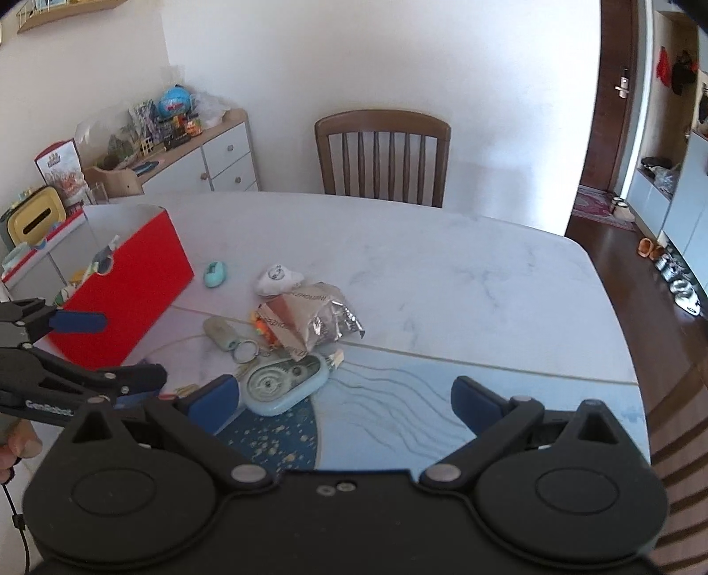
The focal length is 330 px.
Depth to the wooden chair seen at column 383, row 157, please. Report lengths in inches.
42.0

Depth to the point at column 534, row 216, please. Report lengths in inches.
43.5

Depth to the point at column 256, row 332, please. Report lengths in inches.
13.4

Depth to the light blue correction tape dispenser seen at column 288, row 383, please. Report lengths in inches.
10.9

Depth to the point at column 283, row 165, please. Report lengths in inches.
48.9

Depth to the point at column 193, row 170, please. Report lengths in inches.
35.5

